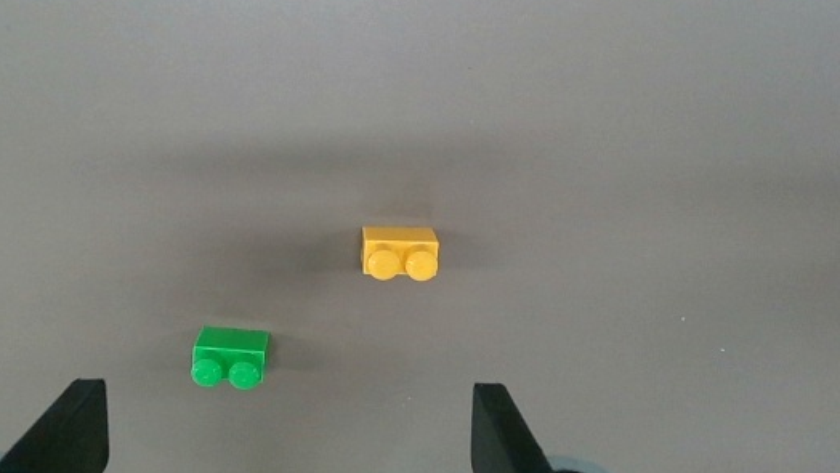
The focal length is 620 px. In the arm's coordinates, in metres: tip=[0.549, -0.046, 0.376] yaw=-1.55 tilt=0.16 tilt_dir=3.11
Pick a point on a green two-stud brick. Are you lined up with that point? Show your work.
Green two-stud brick: pixel (228, 355)
Where the gripper would land: (322, 126)
Gap right in the image ≈ -0.087 m
Gap up in the image ≈ -0.194 m
Image right, in the arm's axes = (cos(yaw), sin(yaw)) = (cos(-1.55), sin(-1.55)) = (0.021, -1.000)
Image up, in the arm's axes = (-sin(yaw), cos(yaw)) = (1.000, 0.021)
Move = gap right · image right + gap up · image up = -0.087 · (0.021, -1.000) + (-0.194) · (1.000, 0.021) = (-0.196, 0.083) m
Target = tip + move = (0.549, -0.046) + (-0.196, 0.083) = (0.353, 0.037) m
Distance to move = √((-0.196)² + 0.083²) = 0.213 m
Lined up (within 0.02 m)? 0.213 ≥ 0.02, so no
